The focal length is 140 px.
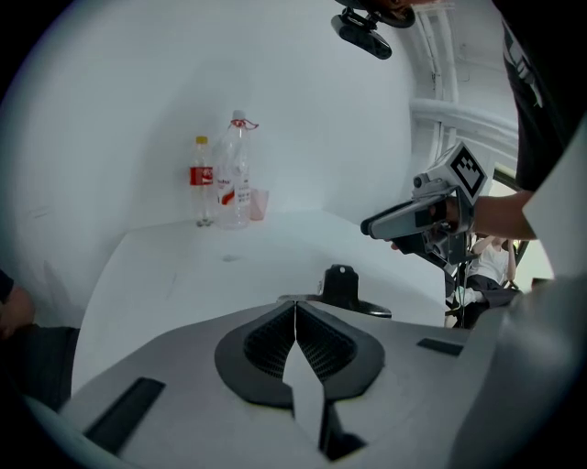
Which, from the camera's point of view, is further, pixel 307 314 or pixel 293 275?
pixel 293 275

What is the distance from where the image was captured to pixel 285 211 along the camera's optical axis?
0.59 m

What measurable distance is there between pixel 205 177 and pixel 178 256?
0.682 feet

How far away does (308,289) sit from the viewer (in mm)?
229

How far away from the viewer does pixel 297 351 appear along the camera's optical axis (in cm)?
14.0

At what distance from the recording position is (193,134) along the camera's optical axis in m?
0.27

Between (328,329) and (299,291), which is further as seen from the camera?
(299,291)

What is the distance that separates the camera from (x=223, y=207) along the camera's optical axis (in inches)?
13.40

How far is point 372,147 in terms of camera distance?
2.576ft

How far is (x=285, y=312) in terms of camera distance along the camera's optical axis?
9.0cm

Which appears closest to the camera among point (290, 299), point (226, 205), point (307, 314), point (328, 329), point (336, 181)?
point (328, 329)

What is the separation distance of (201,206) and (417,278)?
24.59 inches

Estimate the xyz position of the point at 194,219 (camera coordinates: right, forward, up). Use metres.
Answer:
(-0.305, 0.370, 0.044)

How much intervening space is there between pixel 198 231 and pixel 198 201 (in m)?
0.08

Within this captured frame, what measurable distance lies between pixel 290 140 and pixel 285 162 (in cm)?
8.3

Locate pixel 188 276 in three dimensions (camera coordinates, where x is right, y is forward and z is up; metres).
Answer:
(-0.184, 0.201, -0.074)

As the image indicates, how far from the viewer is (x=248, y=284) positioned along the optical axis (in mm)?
217

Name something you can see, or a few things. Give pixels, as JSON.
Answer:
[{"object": "clip", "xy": [341, 288]}]
